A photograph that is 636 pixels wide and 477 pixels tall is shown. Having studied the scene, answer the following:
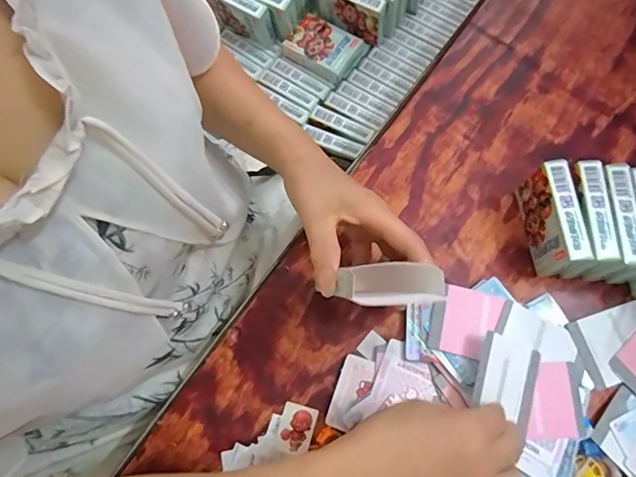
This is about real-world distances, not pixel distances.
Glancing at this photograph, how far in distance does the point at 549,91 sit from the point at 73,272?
487 millimetres

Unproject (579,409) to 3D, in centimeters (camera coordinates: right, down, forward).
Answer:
(22.9, 15.0, 35.6)

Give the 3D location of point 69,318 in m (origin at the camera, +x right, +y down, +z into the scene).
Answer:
(-0.125, 0.041, 0.222)

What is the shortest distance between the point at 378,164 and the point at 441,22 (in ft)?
1.019

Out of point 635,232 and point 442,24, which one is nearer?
point 635,232

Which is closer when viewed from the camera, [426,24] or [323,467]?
[323,467]

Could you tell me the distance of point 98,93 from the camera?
0.220 metres

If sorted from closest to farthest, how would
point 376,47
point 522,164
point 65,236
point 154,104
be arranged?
1. point 65,236
2. point 154,104
3. point 522,164
4. point 376,47

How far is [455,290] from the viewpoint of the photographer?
38.8 centimetres

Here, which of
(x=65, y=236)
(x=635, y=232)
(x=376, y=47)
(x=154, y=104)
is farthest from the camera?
(x=376, y=47)

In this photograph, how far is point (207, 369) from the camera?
38.9cm

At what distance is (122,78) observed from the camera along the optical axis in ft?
0.770

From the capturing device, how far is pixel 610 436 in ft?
1.154

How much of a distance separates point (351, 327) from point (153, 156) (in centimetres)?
23.4

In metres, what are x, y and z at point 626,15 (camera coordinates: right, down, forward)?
(0.360, -0.260, 0.483)

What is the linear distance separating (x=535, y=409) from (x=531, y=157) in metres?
0.252

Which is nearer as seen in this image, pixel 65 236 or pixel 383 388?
pixel 65 236

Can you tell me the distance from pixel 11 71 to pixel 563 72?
50.8cm

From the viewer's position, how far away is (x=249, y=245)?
0.448 m

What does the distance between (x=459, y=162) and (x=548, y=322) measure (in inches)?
7.13

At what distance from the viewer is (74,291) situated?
0.223m

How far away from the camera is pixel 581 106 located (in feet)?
1.508

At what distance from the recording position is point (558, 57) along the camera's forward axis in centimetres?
47.7
